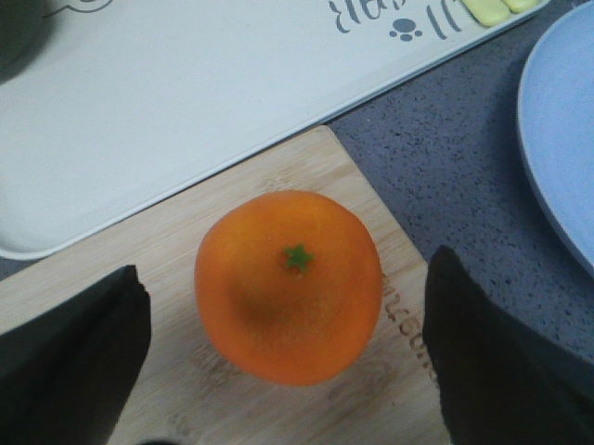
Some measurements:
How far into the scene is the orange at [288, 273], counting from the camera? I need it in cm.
Somewhere near 15.6cm.

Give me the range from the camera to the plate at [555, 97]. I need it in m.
Somewhere near 0.264m.

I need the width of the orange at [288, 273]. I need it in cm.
It measures about 6.9cm.

